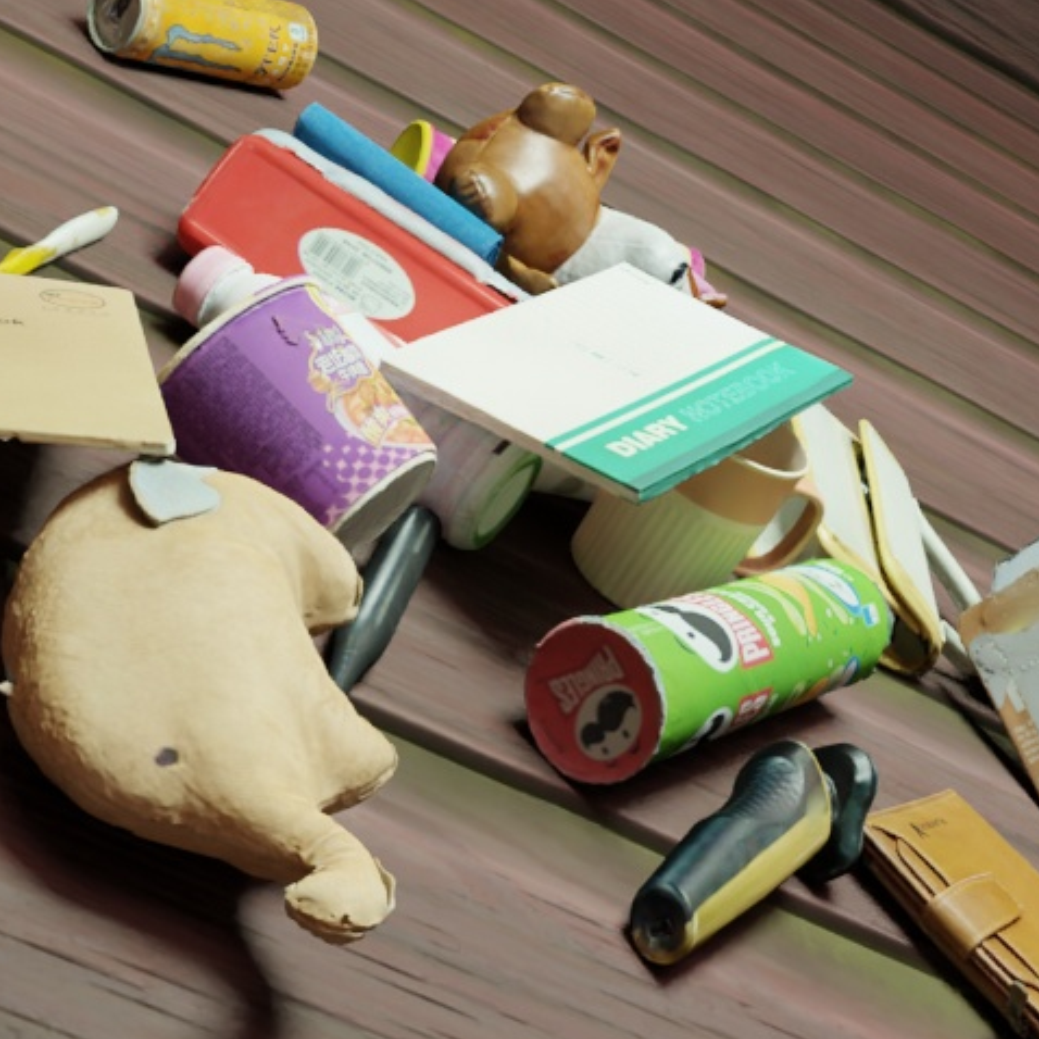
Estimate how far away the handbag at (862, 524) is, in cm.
116.0
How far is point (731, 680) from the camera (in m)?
0.905
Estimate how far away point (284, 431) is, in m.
0.816
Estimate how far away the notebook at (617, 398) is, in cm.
97.3
